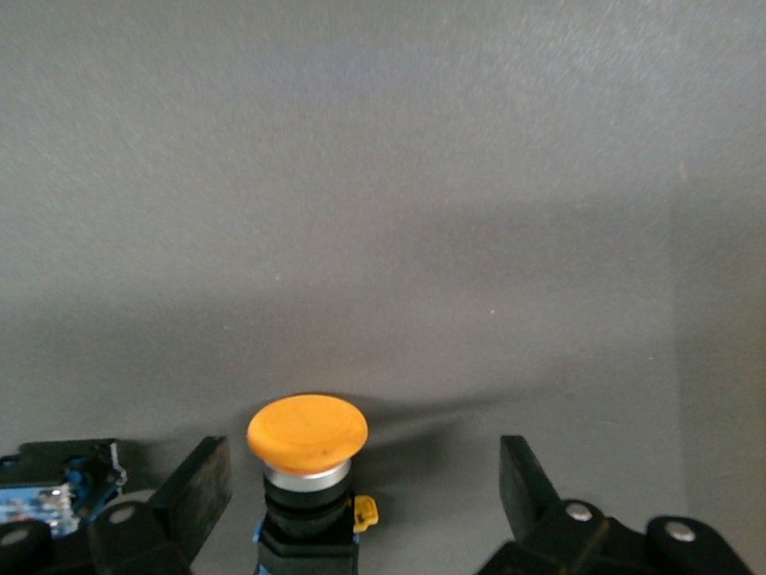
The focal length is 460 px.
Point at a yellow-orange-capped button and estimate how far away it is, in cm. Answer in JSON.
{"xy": [306, 434], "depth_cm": 15.3}
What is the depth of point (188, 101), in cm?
14.9
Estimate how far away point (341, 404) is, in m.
0.168
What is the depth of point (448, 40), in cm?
15.0
